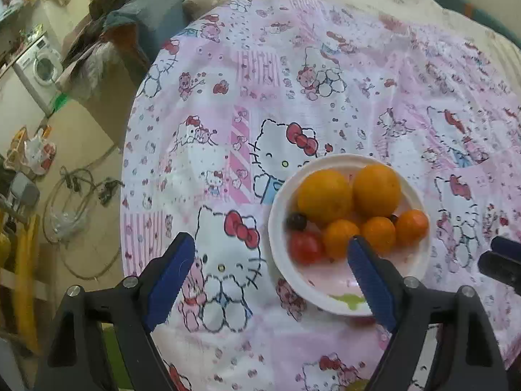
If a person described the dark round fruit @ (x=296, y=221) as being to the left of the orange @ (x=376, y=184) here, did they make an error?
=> no
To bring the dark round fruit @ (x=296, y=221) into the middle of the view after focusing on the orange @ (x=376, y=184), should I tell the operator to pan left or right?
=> left
